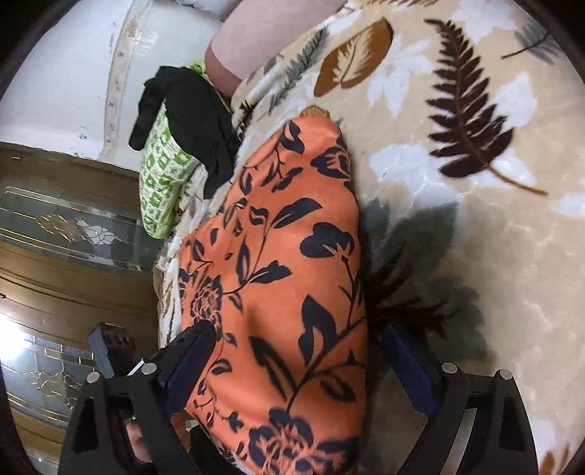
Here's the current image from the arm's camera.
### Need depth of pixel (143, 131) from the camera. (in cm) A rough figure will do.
48 cm

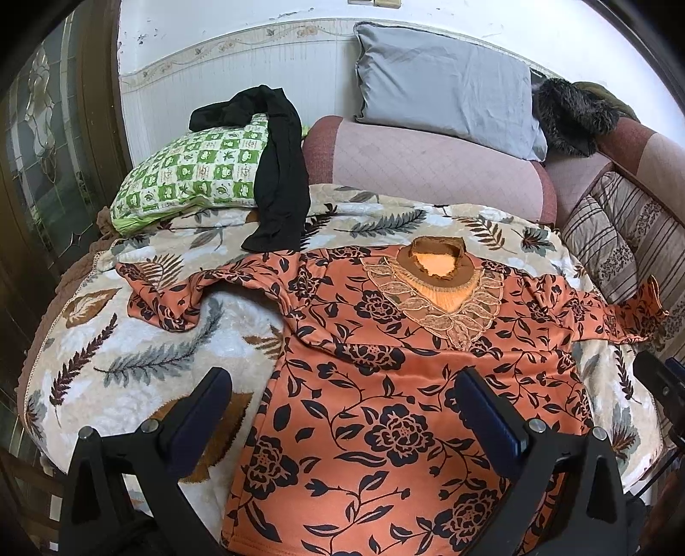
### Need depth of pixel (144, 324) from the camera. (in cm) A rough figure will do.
34 cm

